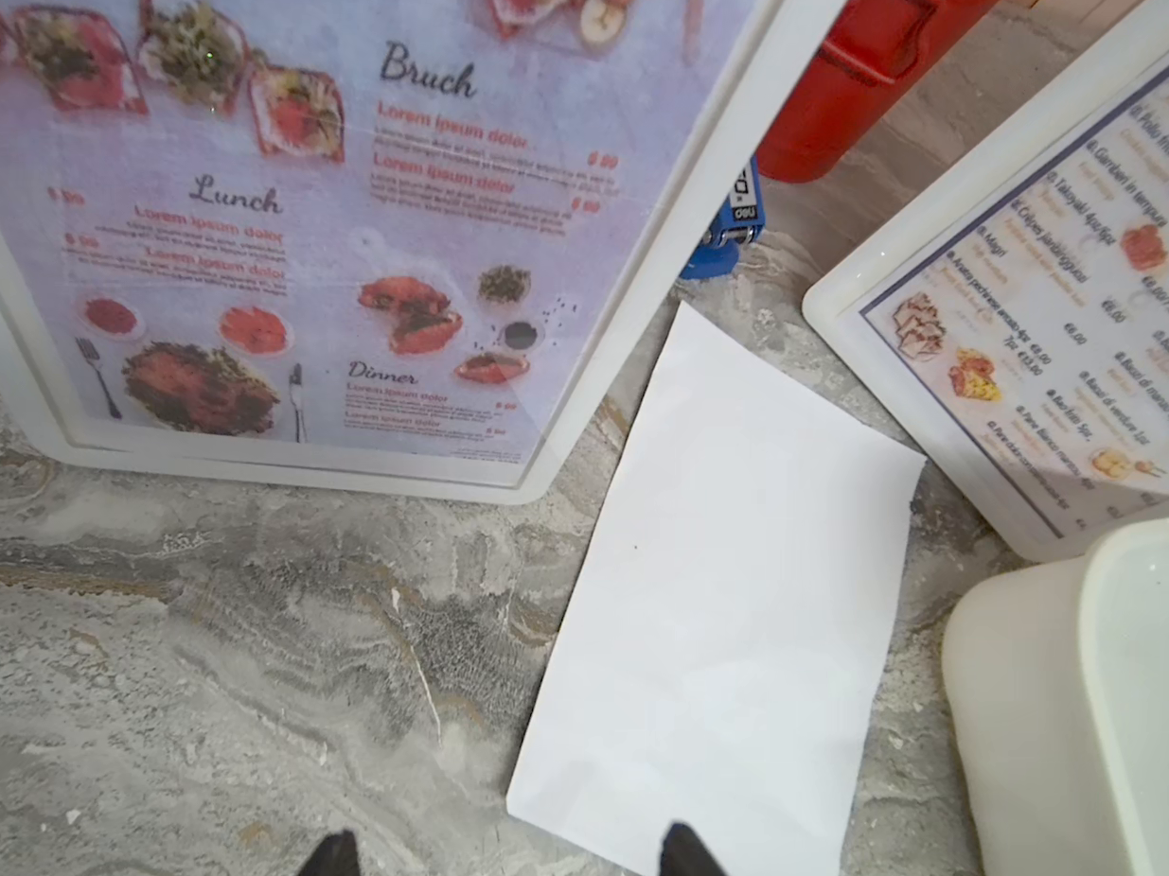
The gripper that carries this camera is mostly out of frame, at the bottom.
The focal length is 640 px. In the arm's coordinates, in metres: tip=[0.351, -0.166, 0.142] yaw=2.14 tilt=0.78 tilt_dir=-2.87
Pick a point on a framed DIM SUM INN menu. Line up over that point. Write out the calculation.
Framed DIM SUM INN menu: pixel (306, 180)
Spot straight below the gripper: (402, 761)
Offset right in the picture ≈ -0.038 m
Offset up in the picture ≈ 0.113 m
Picture right, in the arm's axes = (cos(yaw), sin(yaw)) = (cos(2.14), sin(2.14)) = (-0.539, 0.842)
Picture up, in the arm's axes = (-sin(yaw), cos(yaw)) = (-0.842, -0.539)
Move = offset right * picture right + offset up * picture up = -0.038 * (-0.539, 0.842) + 0.113 * (-0.842, -0.539) = (-0.075, -0.093) m
Target = tip + move = (0.351, -0.166) + (-0.075, -0.093) = (0.276, -0.259) m
Distance to move = sqrt((-0.075)^2 + (-0.093)^2) = 0.119 m
Lined up before moving (within 0.02 m)? 0.119 >= 0.02, so no
